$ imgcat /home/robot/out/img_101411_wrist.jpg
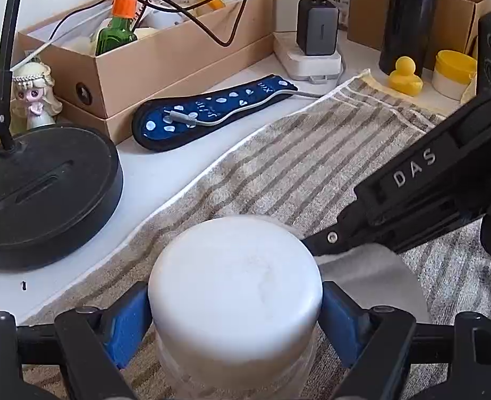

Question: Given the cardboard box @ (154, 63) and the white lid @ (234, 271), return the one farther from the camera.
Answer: the cardboard box

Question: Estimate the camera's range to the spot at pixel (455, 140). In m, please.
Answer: 0.14m

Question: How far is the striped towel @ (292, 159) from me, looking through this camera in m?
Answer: 0.35m

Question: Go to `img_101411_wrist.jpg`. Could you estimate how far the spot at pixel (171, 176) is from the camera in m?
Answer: 0.34m

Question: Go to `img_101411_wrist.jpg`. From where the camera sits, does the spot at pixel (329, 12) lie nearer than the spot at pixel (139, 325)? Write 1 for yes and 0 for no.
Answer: 0

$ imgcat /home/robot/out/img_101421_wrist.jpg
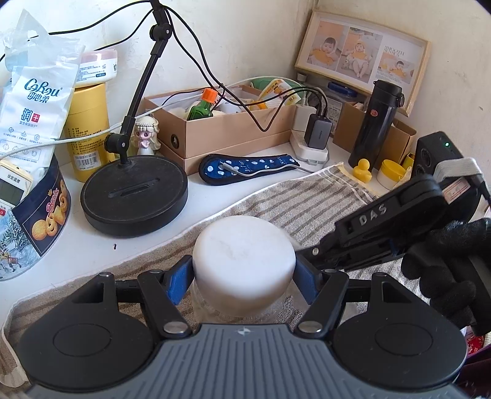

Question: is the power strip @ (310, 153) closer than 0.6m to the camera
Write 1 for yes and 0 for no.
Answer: 1

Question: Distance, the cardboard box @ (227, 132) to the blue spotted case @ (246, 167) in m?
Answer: 0.07m

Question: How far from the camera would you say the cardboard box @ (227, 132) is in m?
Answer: 0.37m

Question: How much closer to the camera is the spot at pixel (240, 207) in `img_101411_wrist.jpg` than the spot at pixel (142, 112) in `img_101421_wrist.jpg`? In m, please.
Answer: 0.08m

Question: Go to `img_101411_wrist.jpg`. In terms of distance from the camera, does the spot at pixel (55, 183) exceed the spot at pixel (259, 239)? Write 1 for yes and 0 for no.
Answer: 1

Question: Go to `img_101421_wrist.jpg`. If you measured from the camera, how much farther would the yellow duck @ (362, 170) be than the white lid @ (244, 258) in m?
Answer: 0.31m

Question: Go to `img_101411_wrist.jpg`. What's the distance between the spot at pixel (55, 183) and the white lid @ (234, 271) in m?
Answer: 0.23m

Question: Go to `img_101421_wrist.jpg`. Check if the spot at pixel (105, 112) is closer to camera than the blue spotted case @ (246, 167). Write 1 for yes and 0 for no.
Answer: 1

